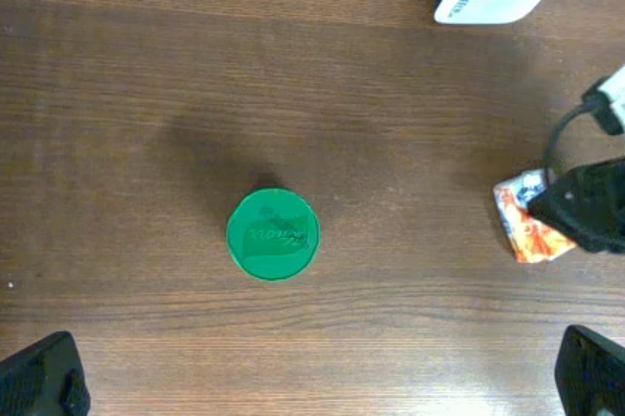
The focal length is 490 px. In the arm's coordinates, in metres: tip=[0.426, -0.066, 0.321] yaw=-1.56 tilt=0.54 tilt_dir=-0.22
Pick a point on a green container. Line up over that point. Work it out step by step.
Green container: at (273, 231)
Spot straight below the gripper: (272, 255)
Error right in the picture: about 0.000 m
Error up in the picture: about 0.017 m
Picture right, in the arm's axes = (cos(yaw), sin(yaw)) = (cos(-1.56), sin(-1.56)) = (0.011, -1.000)
Picture up, in the arm's axes = (-sin(yaw), cos(yaw)) = (1.000, 0.011)
Move = error right * picture right + error up * picture up = 0.000 * (0.011, -1.000) + 0.017 * (1.000, 0.011) = (0.017, 0.000) m
Goal = tip + move = (0.426, -0.066) + (0.017, 0.000) = (0.443, -0.066) m
Distance to move = sqrt(0.017^2 + 0.000^2) = 0.017 m
Lined up before the move (within 0.02 m)? 0.017 < 0.02, so yes
